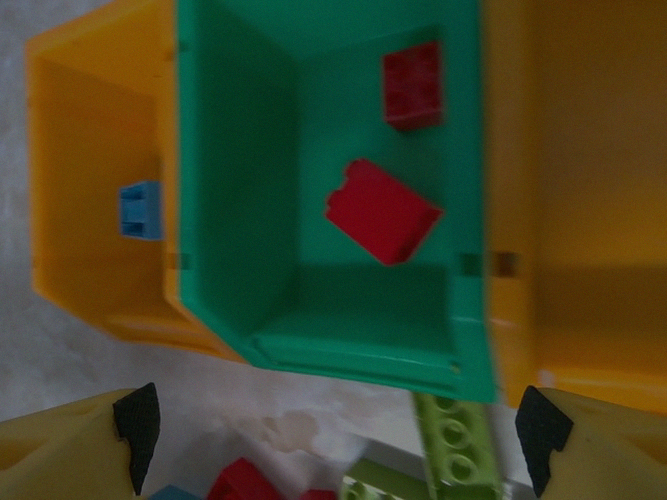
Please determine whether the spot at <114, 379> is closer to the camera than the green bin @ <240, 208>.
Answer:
No.
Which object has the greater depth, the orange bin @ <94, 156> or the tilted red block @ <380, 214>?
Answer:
The orange bin.
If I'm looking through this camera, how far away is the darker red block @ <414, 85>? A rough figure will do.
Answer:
180 millimeters.
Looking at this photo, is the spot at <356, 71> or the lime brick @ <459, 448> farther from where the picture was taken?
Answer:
The spot at <356, 71>.
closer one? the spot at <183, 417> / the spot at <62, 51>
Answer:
The spot at <62, 51>.
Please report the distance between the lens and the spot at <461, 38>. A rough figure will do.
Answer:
116 millimeters.
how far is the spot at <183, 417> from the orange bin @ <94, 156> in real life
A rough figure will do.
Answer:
184 millimeters.
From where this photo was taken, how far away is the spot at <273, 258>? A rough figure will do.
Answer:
217 millimeters.
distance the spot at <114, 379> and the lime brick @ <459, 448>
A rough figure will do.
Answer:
271 millimeters.
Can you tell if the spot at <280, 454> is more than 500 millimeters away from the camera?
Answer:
No.
